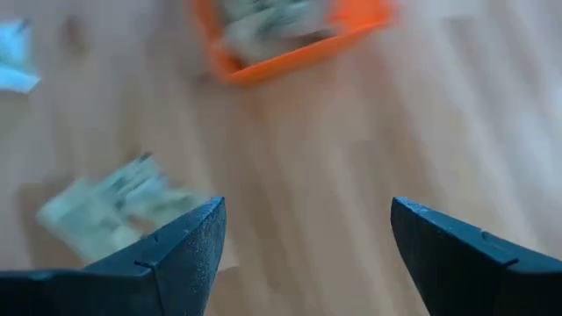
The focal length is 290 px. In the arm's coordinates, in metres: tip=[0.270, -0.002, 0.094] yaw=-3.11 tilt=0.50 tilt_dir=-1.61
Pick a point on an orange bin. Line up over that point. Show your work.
Orange bin: at (360, 16)
Spot straight below the gripper: (294, 203)
Offset right in the picture: about 0.043 m
Offset up in the picture: about 0.128 m
Picture right, in the arm's axes = (cos(yaw), sin(yaw)) = (cos(-3.11), sin(-3.11)) = (-1.000, -0.032)
Picture up, in the arm's axes = (-sin(yaw), cos(yaw)) = (0.032, -1.000)
Move = offset right * picture right + offset up * picture up = 0.043 * (-1.000, -0.032) + 0.128 * (0.032, -1.000) = (-0.039, -0.129) m
Goal = tip + move = (0.270, -0.002) + (-0.039, -0.129) = (0.231, -0.131) m
Length of the move = sqrt((-0.039)^2 + (-0.129)^2) = 0.135 m
Lined up already (within 0.02 m)? 0.135 >= 0.02, so no
